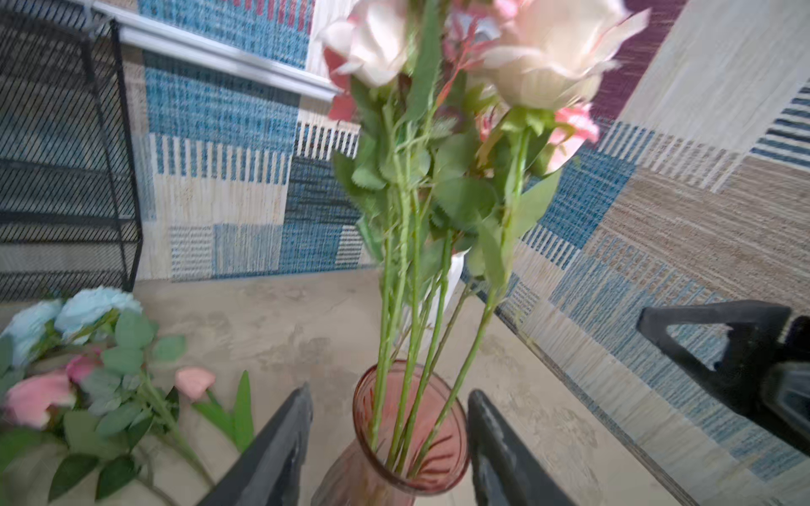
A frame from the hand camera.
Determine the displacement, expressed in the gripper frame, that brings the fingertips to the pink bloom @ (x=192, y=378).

26.0 cm to the left / 22.5 cm down / 19.6 cm forward

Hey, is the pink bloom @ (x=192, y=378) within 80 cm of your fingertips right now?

yes

